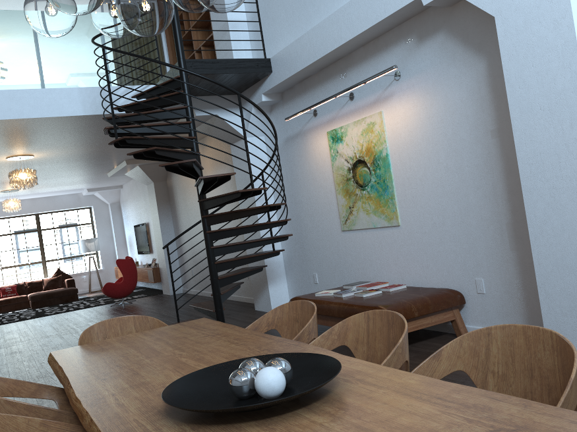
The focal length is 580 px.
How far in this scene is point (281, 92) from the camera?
7842 mm

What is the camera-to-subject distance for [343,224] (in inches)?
274

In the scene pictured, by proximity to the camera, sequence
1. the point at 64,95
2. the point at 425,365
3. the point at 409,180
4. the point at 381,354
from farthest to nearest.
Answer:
the point at 64,95 → the point at 409,180 → the point at 381,354 → the point at 425,365

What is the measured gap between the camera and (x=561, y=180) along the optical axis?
4.00 meters

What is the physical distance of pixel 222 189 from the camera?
33.5ft

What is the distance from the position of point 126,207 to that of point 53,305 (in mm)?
3674

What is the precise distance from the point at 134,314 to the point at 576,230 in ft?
27.2

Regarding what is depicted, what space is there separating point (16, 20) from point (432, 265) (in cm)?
572

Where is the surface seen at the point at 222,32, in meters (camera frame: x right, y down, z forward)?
(-0.97, -2.71, 8.59)

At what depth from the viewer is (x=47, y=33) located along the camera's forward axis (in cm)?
271

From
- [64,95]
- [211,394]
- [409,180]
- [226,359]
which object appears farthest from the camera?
[64,95]

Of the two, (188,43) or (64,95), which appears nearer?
(64,95)

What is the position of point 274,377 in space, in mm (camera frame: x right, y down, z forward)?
(-43, 499, 1815)

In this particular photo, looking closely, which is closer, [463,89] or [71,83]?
[463,89]

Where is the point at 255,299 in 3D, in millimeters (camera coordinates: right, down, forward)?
(-499, 1269, 8833)

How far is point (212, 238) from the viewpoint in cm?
683

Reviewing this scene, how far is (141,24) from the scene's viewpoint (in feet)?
7.71

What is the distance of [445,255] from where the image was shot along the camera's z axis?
552cm

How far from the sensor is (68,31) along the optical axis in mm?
2763

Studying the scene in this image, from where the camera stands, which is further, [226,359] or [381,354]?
[381,354]

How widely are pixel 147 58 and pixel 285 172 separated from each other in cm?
278

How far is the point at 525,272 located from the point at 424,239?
1.18 m

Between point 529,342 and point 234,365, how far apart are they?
1040 mm
